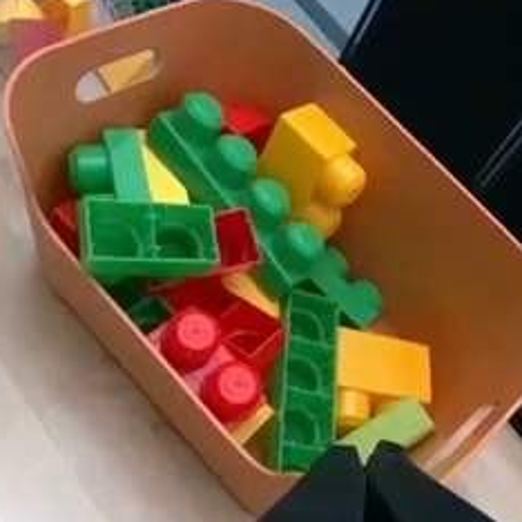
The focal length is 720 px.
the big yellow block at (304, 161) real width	6 cm
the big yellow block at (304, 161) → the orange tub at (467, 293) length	12 cm
